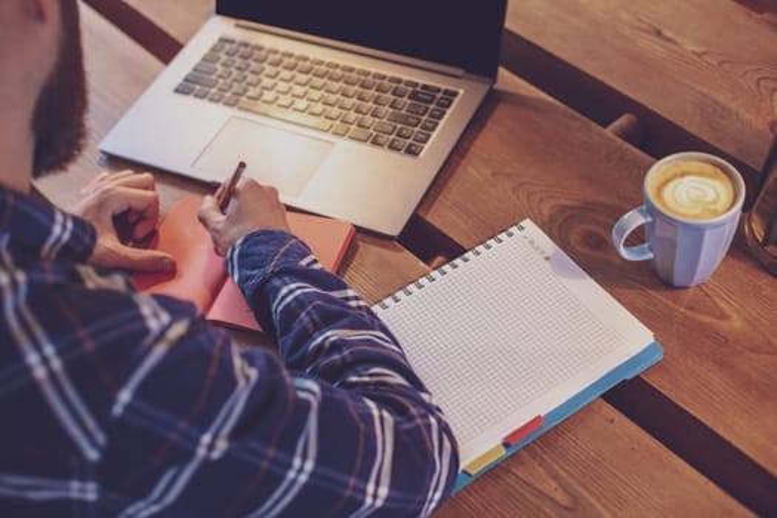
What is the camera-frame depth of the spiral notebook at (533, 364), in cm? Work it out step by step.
Opposite edges: (457, 481), (662, 351)
Real span across the line of sight ≈ 23.4 cm
Span in pixels = √((662 - 457)² + (481 - 351)²) = 243 px
Focal length ≈ 750 px
Distance from the camera = focal length · real span / span in pixels = 750 · 23.4 / 243 = 72.2 cm
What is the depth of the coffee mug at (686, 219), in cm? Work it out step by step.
Opposite edges: (730, 163), (659, 277)
Real span across the line of sight ≈ 12.7 cm
Span in pixels = √((730 - 659)² + (277 - 163)²) = 134 px
Distance from the camera = focal length · real span / span in pixels = 750 · 12.7 / 134 = 71.1 cm
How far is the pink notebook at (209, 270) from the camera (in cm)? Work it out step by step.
Opposite edges: (157, 235), (338, 270)
Real span across the line of sight ≈ 20.2 cm
Span in pixels = √((338 - 157)² + (270 - 235)²) = 184 px
Distance from the camera = focal length · real span / span in pixels = 750 · 20.2 / 184 = 82.3 cm
